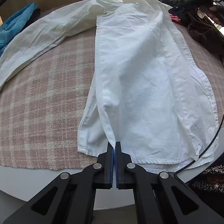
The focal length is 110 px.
> Tell me whether the spot at pixel (36, 116) is closer to the camera than the spot at pixel (67, 37).
Yes.
> How far from the camera would you say the pink plaid tablecloth @ (35, 106) is? Use inches. Answer in a sentence.
The pink plaid tablecloth @ (35, 106) is at a depth of 5.4 in.
> More than 3 in between the camera and the white shirt @ (143, 82)?
Yes.
> Which of the spot at pixel (33, 61) and the spot at pixel (61, 123) is at the front, depth-wise? Answer in a sentence.
Checking the spot at pixel (33, 61) against the spot at pixel (61, 123), the one with less depth is the spot at pixel (61, 123).
> What's the range from the camera to the spot at pixel (184, 170)? Use inches. Answer in a sentence.
In this image, the depth of the spot at pixel (184, 170) is roughly 5.0 in.
> Looking at this photo, what's the depth of the spot at pixel (139, 70)? Use inches. Answer in a sentence.
The camera depth at the spot at pixel (139, 70) is 5.5 in.
> How far away does the spot at pixel (120, 200) sit from the point where this was shot? Use inches. Answer in a sentence.
The spot at pixel (120, 200) lies at roughly 4.5 in from the camera.
